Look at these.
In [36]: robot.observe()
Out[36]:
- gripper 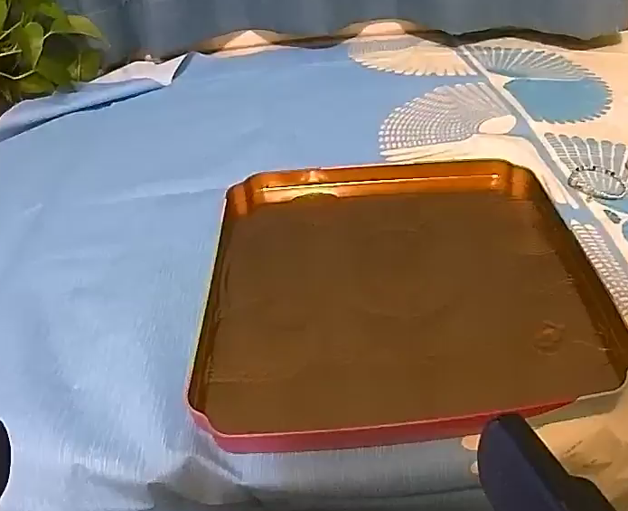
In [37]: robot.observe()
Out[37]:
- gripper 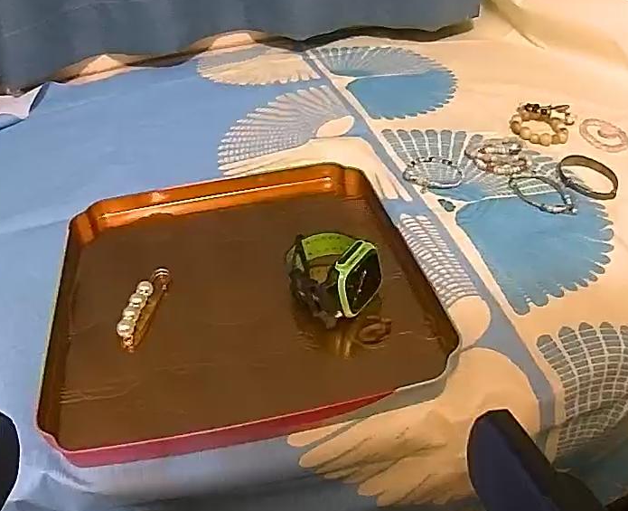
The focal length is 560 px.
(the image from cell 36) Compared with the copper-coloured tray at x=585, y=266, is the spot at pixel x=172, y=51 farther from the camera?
yes
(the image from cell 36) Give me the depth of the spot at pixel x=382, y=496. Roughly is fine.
266 mm
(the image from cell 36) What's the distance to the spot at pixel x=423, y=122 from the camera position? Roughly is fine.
549 mm
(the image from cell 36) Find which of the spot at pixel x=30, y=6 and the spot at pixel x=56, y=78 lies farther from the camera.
the spot at pixel x=56, y=78
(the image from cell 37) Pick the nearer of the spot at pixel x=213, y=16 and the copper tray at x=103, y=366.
the copper tray at x=103, y=366
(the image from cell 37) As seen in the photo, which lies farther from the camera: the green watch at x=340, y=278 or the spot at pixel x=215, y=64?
the spot at pixel x=215, y=64
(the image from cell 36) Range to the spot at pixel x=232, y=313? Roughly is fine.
353 mm
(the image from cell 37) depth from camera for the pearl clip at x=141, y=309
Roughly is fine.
365 mm
